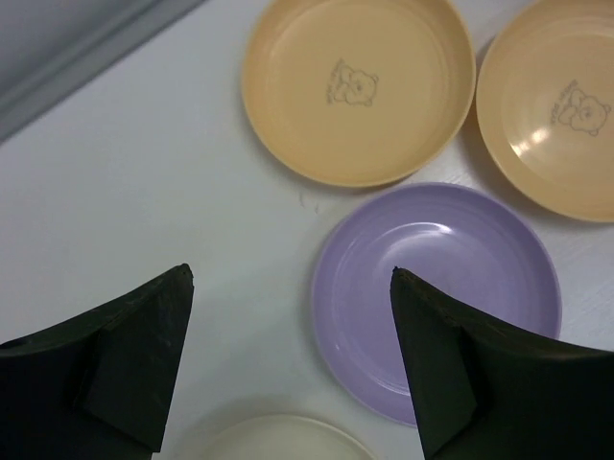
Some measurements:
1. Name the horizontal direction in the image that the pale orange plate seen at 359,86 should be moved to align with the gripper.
Left.
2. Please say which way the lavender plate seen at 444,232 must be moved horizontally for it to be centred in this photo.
Left.
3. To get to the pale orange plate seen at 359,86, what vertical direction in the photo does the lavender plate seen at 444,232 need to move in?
Up.
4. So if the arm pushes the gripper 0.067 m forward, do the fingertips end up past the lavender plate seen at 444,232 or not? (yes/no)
No.
